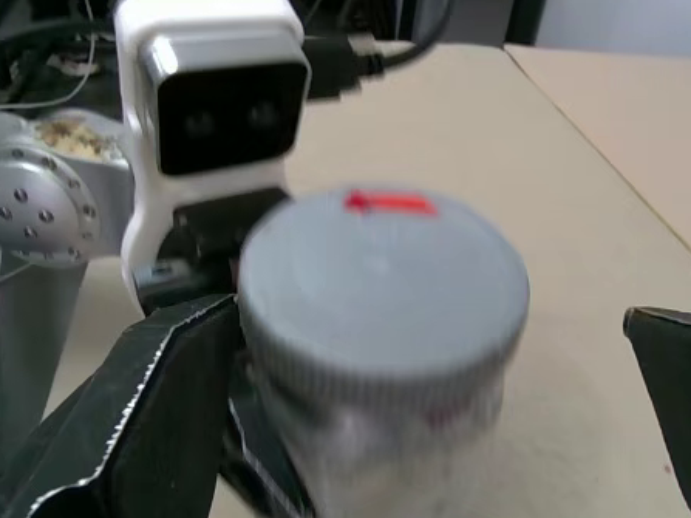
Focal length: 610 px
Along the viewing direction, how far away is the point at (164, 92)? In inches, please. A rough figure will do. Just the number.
6
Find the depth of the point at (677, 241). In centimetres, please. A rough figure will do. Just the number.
41
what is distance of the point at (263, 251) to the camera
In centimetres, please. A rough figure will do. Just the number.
10
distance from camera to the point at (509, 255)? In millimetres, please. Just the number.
108
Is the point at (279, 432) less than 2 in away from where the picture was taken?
no
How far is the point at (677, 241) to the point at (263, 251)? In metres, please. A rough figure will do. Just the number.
0.40
